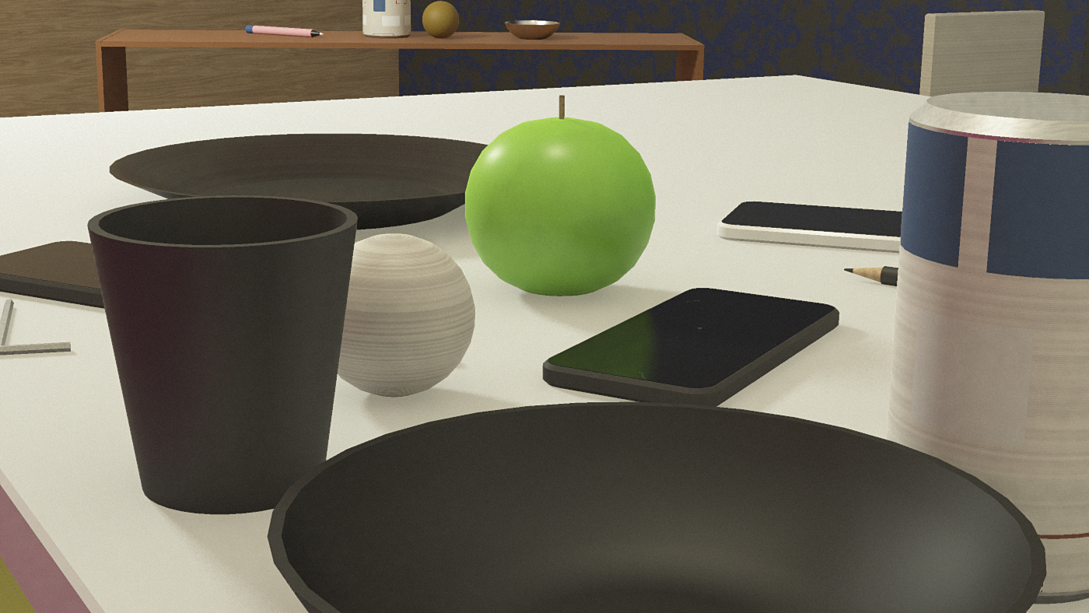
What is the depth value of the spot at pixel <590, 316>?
The distance from the camera to the spot at pixel <590, 316> comes out to 68.4 centimetres.
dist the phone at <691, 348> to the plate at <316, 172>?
The direct distance between the phone at <691, 348> and the plate at <316, 172> works out to 43.3 centimetres.
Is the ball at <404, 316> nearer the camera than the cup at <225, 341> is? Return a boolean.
False
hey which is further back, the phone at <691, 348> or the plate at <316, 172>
Between the phone at <691, 348> and the plate at <316, 172>, the more distant from the lens is the plate.
